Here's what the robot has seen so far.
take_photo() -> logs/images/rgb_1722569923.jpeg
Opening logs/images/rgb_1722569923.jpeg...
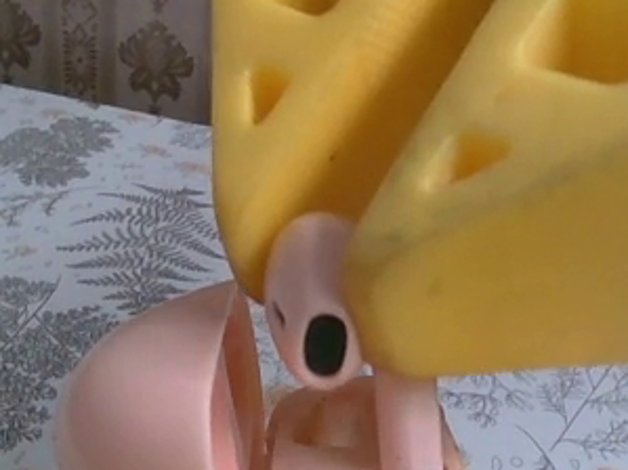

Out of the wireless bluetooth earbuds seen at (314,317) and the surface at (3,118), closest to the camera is the wireless bluetooth earbuds seen at (314,317).
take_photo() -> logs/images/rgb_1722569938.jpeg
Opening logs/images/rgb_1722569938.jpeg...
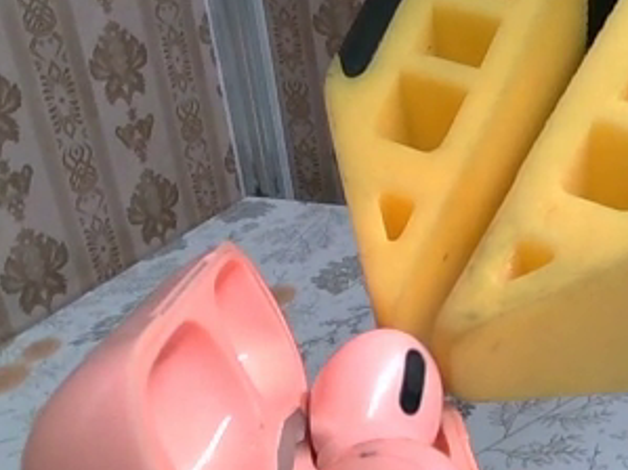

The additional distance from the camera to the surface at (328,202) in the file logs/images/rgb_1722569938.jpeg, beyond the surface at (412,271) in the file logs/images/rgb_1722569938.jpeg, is 79 centimetres.
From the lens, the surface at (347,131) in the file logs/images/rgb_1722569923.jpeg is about 8 centimetres away.
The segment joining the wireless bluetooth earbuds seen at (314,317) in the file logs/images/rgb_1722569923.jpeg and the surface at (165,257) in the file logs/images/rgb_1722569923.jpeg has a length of 44 centimetres.
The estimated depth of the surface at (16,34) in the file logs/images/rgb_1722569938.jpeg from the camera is 65 centimetres.
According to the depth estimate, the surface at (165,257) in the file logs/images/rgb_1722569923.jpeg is 50 centimetres from the camera.
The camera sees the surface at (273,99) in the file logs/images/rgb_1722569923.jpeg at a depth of 8 centimetres.
